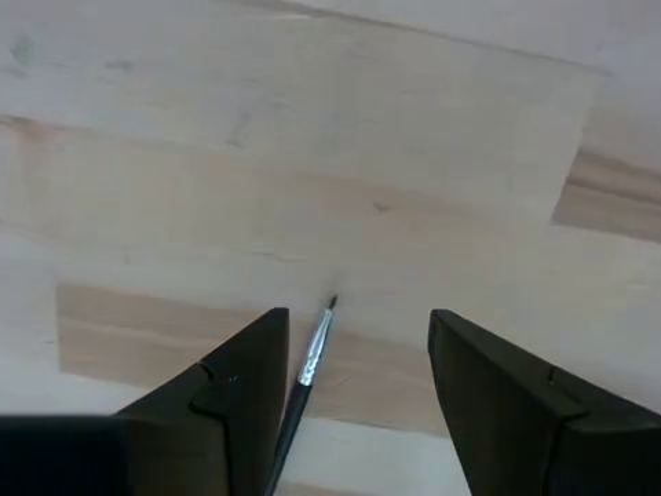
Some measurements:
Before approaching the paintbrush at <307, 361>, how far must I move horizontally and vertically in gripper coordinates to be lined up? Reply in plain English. Go 14 millimeters left and 36 millimeters down.
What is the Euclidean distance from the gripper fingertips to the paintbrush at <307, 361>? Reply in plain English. Around 54 millimeters, I'd say.
